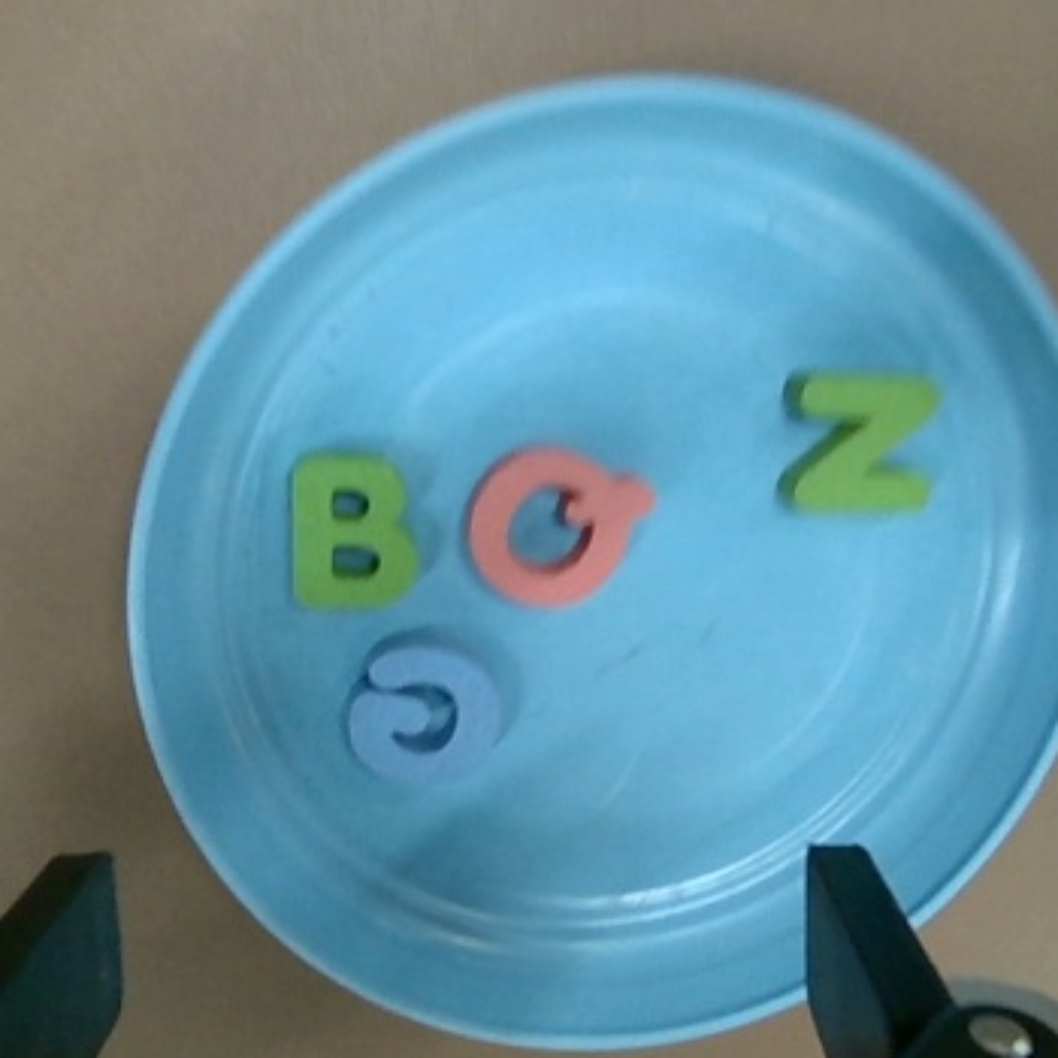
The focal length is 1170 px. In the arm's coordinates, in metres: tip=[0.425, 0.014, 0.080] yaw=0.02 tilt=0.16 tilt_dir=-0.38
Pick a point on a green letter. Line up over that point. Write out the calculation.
Green letter: at (355, 554)
Spot straight below the gripper: (425, 670)
Error right in the image ≈ -0.014 m
Error up in the image ≈ 0.024 m
Image right, in the arm's axes = (cos(yaw), sin(yaw)) = (cos(0.02), sin(0.02)) = (1.000, 0.020)
Image up, in the arm's axes = (-sin(yaw), cos(yaw)) = (-0.020, 1.000)
Move = error right * image right + error up * image up = -0.014 * (1.000, 0.020) + 0.024 * (-0.020, 1.000) = (-0.014, 0.024) m
Target = tip + move = (0.425, 0.014) + (-0.014, 0.024) = (0.411, 0.038) m
Distance to move = sqrt((-0.014)^2 + 0.024^2) = 0.028 m
Lined up before the move (within 0.02 m)? 0.028 >= 0.02, so no
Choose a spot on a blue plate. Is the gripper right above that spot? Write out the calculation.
Blue plate: at (603, 267)
Spot straight below the gripper: (425, 670)
Error right in the image ≈ 0.039 m
Error up in the image ≈ 0.081 m
Image right, in the arm's axes = (cos(yaw), sin(yaw)) = (cos(0.02), sin(0.02)) = (1.000, 0.020)
Image up, in the arm's axes = (-sin(yaw), cos(yaw)) = (-0.020, 1.000)
Move = error right * image right + error up * image up = 0.039 * (1.000, 0.020) + 0.081 * (-0.020, 1.000) = (0.037, 0.082) m
Target = tip + move = (0.425, 0.014) + (0.037, 0.082) = (0.462, 0.096) m
Distance to move = sqrt(0.037^2 + 0.082^2) = 0.090 m
Lined up (within 0.02 m)? 0.090 >= 0.02, so no
